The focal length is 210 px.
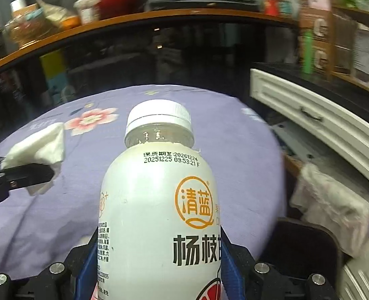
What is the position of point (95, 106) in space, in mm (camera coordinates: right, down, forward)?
(-275, -143, 598)

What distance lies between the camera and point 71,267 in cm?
6.8

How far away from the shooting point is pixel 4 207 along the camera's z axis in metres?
0.24

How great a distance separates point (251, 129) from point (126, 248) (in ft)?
1.17

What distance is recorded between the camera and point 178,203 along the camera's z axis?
82mm

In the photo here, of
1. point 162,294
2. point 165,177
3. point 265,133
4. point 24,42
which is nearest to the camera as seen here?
point 162,294

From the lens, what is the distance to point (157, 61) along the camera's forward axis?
220.1cm

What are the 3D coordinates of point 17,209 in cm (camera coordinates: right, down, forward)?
(-26.5, 8.8, 23.9)

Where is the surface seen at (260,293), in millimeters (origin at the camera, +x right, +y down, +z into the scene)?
(30, 51, 59)

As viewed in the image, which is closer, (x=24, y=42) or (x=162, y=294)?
(x=162, y=294)

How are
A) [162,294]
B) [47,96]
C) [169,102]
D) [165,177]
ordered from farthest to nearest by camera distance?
[47,96] > [169,102] > [165,177] > [162,294]

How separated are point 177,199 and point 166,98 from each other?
1.691 feet

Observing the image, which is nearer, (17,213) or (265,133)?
(17,213)

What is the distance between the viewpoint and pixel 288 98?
2.415 ft

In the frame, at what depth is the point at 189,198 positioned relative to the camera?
8.6 cm

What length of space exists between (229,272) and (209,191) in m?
0.04

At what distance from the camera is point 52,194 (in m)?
0.27

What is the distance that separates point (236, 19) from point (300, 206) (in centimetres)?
87.1

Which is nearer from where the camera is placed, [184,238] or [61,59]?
[184,238]

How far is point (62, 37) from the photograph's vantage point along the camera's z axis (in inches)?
23.36

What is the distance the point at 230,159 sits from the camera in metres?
0.31

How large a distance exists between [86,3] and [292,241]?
102.3 centimetres

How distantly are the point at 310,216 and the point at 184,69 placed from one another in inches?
62.91
